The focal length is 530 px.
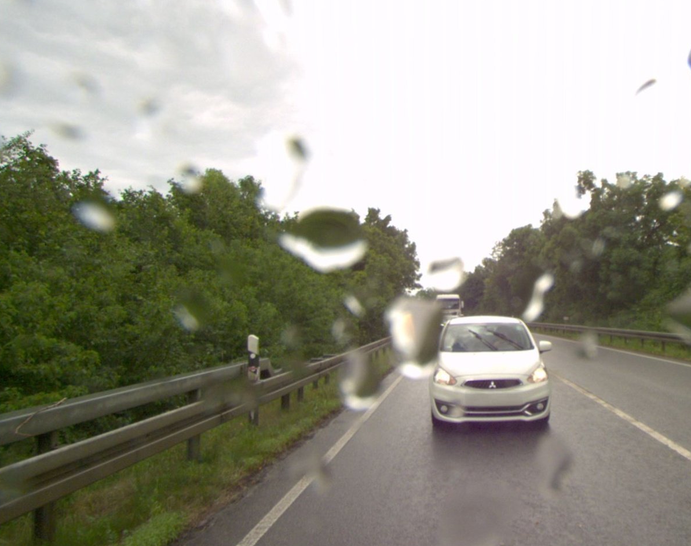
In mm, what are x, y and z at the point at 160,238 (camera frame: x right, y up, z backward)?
(-3993, 730, -13699)

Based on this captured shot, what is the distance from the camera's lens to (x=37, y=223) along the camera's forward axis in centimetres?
932

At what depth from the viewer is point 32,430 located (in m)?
4.74

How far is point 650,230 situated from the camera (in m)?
31.7

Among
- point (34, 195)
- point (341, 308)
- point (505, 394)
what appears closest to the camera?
point (505, 394)

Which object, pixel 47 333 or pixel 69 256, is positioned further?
pixel 69 256

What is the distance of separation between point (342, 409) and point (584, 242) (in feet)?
83.1

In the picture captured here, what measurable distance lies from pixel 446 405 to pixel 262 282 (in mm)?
8941

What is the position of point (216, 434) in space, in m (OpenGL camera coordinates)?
(-1.22, -1.66, -5.71)

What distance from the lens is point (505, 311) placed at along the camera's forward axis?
235 feet

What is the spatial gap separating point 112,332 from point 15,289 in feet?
4.48

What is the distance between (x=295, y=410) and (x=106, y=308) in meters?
3.40

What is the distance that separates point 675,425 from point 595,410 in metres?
1.48

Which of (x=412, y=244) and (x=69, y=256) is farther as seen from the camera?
(x=412, y=244)

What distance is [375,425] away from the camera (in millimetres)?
7965

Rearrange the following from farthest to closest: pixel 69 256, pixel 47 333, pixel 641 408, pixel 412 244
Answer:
pixel 412 244 → pixel 69 256 → pixel 641 408 → pixel 47 333

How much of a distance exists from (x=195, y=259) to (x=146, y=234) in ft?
6.53

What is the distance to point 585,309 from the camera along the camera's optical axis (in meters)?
34.1

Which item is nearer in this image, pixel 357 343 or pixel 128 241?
pixel 128 241

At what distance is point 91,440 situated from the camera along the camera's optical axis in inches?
172

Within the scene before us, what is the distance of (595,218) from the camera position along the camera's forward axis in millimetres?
29939

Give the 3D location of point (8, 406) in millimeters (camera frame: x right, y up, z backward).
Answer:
(-3144, -1344, -5975)

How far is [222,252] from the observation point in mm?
16520
